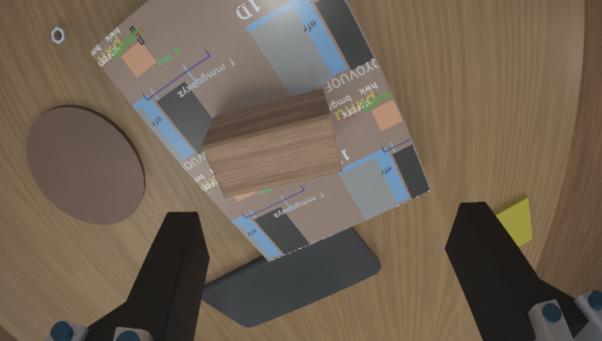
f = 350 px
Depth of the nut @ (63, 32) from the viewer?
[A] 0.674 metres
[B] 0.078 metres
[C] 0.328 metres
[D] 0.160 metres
[D] 0.160 metres

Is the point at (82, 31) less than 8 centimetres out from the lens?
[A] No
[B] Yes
[A] No

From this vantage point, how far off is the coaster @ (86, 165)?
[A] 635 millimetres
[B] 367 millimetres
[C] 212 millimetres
[C] 212 millimetres

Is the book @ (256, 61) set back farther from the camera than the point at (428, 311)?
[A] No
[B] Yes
[A] No

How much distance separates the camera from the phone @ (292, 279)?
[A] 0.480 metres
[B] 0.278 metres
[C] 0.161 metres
[B] 0.278 metres

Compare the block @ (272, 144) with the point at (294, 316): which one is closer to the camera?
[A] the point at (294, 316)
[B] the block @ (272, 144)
[B] the block @ (272, 144)

